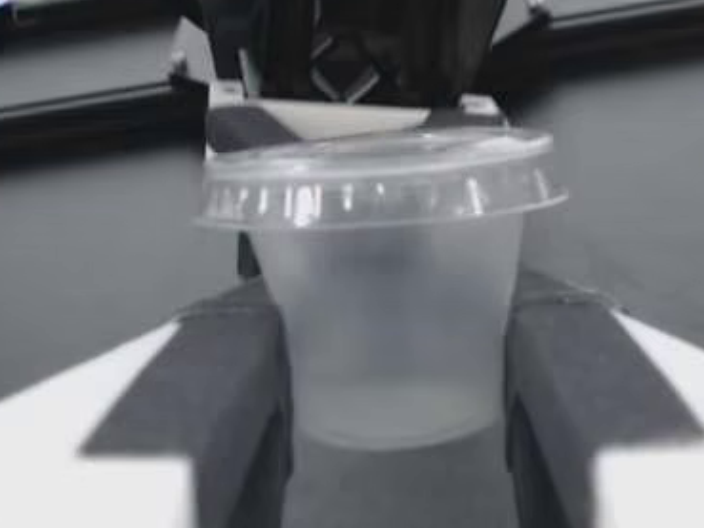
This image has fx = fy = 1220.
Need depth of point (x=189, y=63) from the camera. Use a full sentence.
From where the picture was taken, point (x=189, y=63) is about 628 millimeters away.
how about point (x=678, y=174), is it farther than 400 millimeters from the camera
yes
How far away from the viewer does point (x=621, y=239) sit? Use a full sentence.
The distance from the camera to point (x=621, y=239) comes out to 464 millimeters.
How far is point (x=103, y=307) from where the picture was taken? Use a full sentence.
Along the camera's viewing axis, point (x=103, y=307) is 495 millimeters out.
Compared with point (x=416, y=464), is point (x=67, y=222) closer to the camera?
no
